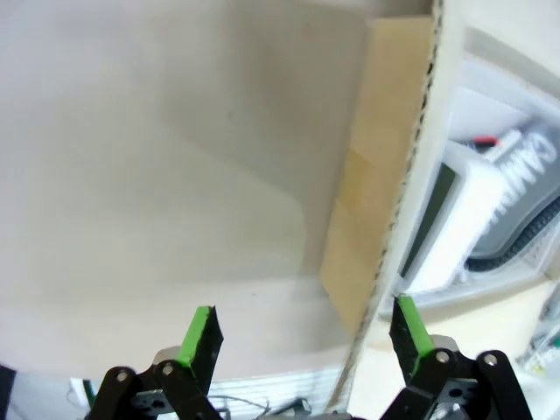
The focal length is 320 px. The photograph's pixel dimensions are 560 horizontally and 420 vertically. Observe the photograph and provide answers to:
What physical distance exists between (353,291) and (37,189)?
287mm

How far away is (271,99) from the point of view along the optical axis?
0.771 feet

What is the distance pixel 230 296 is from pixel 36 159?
23.0cm

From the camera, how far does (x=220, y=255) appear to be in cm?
29.3

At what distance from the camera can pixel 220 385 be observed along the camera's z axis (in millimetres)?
609

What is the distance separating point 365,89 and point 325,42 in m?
0.050

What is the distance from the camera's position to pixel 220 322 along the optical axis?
336 millimetres

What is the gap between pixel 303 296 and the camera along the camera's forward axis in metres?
0.346

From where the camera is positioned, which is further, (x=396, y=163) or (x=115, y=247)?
(x=115, y=247)

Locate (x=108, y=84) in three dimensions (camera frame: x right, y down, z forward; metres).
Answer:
(-0.127, -0.097, 0.198)

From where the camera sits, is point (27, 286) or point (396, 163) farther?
point (27, 286)

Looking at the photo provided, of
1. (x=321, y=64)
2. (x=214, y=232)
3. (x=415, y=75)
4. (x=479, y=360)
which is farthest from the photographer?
(x=214, y=232)

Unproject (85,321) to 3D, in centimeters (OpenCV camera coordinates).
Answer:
(-21.5, 11.8, 29.2)

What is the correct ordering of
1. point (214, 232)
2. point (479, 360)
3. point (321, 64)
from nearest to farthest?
point (479, 360)
point (321, 64)
point (214, 232)

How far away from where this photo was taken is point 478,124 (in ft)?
0.934

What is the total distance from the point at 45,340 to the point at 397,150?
16.63 inches

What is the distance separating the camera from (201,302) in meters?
0.315

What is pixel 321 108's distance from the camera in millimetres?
248

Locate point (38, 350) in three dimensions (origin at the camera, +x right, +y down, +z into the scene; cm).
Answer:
(-30.7, 17.3, 29.4)

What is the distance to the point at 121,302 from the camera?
0.955 feet

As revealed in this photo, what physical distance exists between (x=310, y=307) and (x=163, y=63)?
293 millimetres

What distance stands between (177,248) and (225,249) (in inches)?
1.77

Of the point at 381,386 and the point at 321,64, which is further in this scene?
the point at 381,386
